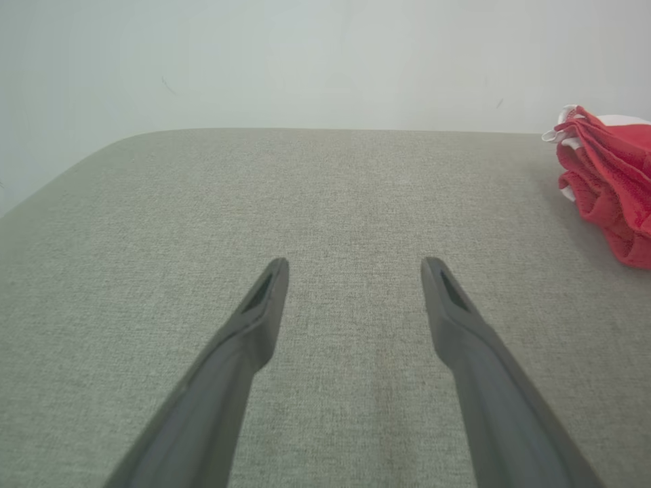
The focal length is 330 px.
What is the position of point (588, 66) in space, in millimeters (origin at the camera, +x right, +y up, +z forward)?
(451, 307, 522)

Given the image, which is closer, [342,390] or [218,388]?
[218,388]

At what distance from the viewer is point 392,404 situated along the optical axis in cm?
15.4

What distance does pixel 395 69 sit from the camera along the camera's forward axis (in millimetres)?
564

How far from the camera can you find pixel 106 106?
0.648 metres

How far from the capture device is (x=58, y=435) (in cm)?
15.2

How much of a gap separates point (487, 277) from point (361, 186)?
0.455ft

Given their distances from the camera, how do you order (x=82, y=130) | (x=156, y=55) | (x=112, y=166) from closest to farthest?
(x=112, y=166) < (x=156, y=55) < (x=82, y=130)

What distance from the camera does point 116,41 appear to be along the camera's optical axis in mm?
582

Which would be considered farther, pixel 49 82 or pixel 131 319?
pixel 49 82

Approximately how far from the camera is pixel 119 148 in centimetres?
41.7

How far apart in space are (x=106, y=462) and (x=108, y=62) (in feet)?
2.243

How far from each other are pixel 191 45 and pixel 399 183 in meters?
0.494

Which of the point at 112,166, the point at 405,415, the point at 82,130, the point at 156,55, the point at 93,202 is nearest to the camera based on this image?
the point at 405,415

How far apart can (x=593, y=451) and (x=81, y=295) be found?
29.8cm

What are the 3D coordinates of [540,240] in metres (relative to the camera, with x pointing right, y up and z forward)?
(0.159, 0.003, 0.228)

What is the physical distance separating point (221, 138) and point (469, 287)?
345 mm

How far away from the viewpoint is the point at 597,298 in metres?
0.188

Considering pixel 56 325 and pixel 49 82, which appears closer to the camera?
pixel 56 325

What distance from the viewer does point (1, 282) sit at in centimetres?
23.3

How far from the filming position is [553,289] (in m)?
0.195

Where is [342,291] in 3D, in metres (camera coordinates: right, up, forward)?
(0.011, -0.030, 0.204)

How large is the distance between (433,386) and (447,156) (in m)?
0.258
